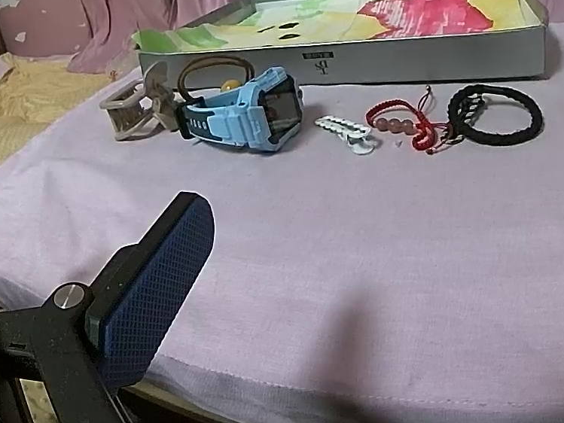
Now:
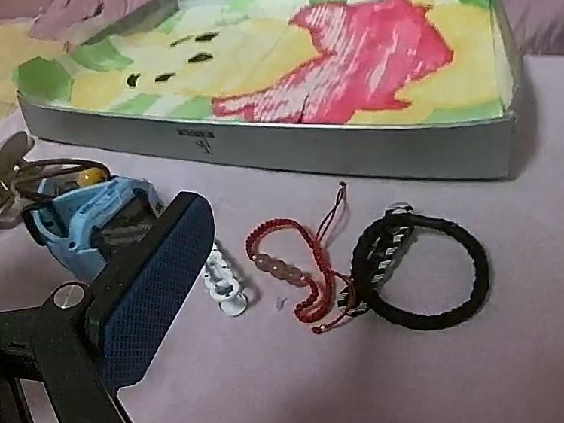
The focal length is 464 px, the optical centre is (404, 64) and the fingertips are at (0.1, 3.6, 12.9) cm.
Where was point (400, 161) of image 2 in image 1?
[468, 64]
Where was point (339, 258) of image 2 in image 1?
[435, 118]
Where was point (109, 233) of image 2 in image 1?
[272, 98]
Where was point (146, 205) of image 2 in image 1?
[292, 87]
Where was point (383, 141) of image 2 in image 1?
[457, 46]
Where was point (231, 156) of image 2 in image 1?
[340, 76]
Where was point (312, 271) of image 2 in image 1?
[419, 123]
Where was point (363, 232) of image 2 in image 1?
[451, 99]
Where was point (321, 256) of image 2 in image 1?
[422, 118]
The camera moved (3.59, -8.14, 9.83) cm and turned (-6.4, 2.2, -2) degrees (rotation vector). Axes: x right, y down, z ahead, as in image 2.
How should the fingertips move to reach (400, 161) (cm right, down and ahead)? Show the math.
Match in image 1: (468, 64)
Lens distortion: small
Corrected for the turn = (468, 64) rotated by (6.4, -2.2, 2) degrees = (451, 14)
Parallax in y = 14 - 161 = -147 px
Pixels from centre = 14 - 64 = -50 px
Depth = (focal length · move down - pixels from centre · move ahead) / parallax = (464 · (-8.14) - (-50) · 9.83) / (-147) = (-3776.96 - (-491.5)) / (-147) = -3285.46 / (-147) = 22.4 cm
Right of the camera = (x - centre x) · depth / focal length = (400 - 404) · 22.4 / 464 = -0.2 cm
Down from the camera = (y - centre y) · depth / focal length = (161 - 64) · 22.4 / 464 = 4.7 cm
Offset = (right, down, depth) - fingertips = (-0.2, 4.7, 22.4) - (0.1, 3.6, 12.9) = (-0.3, 1.1, 9.5) cm
Between the fingers? no
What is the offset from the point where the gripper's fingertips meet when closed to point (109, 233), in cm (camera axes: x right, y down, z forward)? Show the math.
Match in image 1: (272, 98)
Lens distortion: too large to triangulate
Estimated depth ≈ 15.5 cm
Right of the camera ≈ -12.3 cm
Down from the camera ≈ 7.1 cm
Offset = (right, down, depth) - fingertips = (-12.3, 7.1, 15.5) - (0.1, 3.6, 12.9) = (-12.4, 3.5, 2.6) cm
Between the fingers? no
